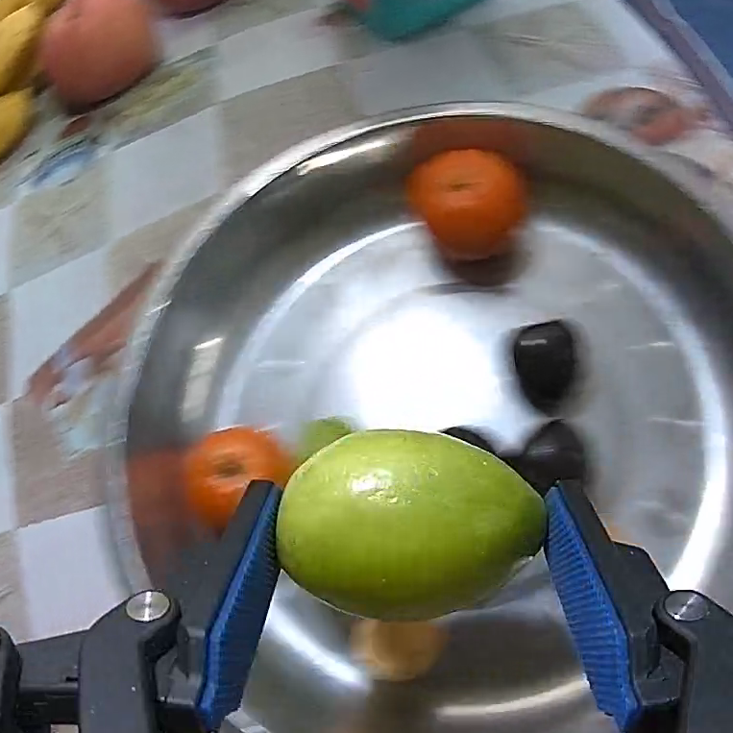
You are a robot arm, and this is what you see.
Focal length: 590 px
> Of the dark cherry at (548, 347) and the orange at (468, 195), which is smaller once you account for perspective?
The dark cherry.
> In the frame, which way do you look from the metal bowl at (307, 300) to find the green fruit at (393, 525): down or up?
Down.
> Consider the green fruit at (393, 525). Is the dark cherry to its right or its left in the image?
Right.
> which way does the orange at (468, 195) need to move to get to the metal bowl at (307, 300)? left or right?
Left.
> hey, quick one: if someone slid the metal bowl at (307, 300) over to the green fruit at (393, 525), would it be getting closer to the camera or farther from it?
Closer.
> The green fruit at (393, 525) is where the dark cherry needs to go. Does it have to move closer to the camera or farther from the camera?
Closer.
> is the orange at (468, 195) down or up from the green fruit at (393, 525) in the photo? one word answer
Up.
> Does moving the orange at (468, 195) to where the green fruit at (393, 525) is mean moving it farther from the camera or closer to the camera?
Closer.
